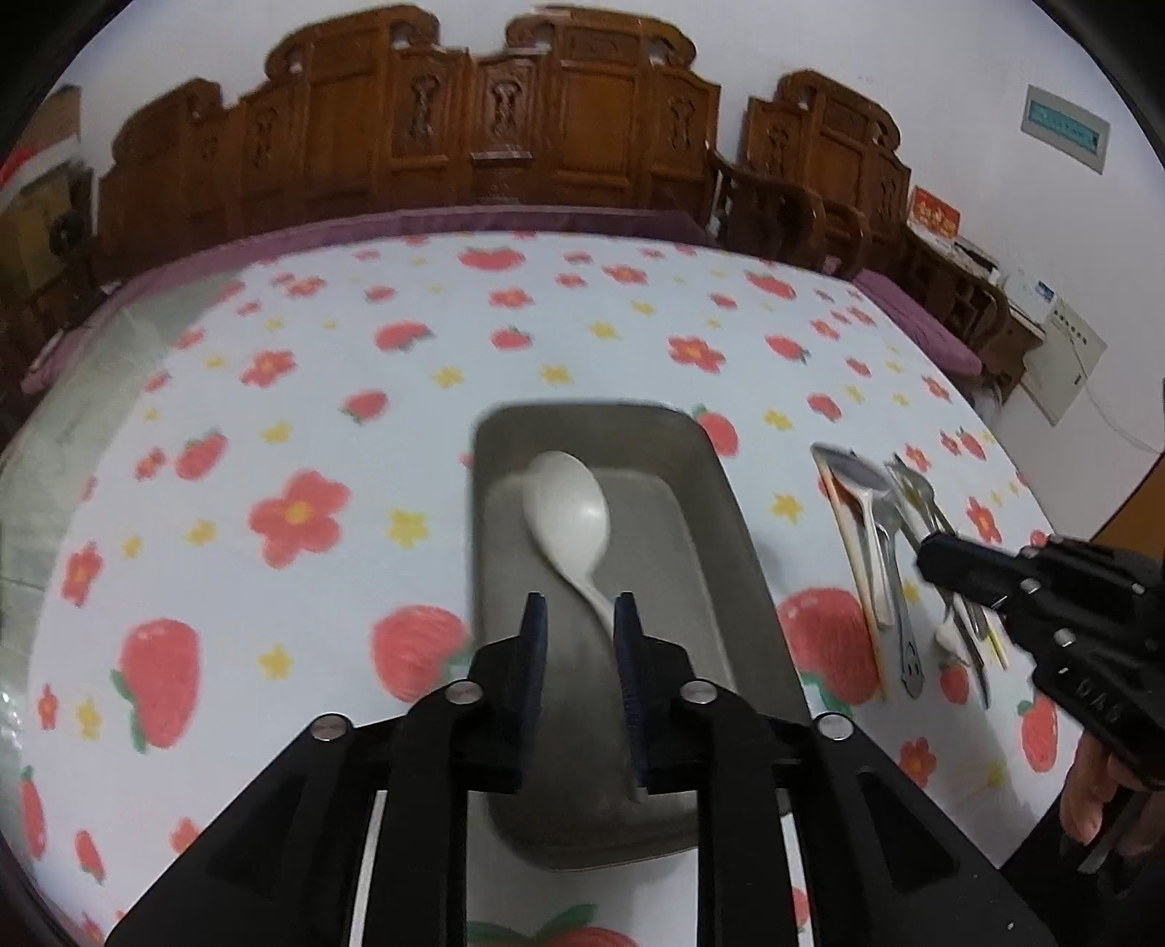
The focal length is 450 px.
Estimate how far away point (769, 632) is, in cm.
17.2
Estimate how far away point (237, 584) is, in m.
0.195
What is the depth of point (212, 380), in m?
0.299
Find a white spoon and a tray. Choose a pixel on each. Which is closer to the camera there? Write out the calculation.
White spoon: at (566, 513), depth ≈ 22.4 cm
Tray: at (736, 539), depth ≈ 20.1 cm
Comparison: 20.1 < 22.4
Closer: tray
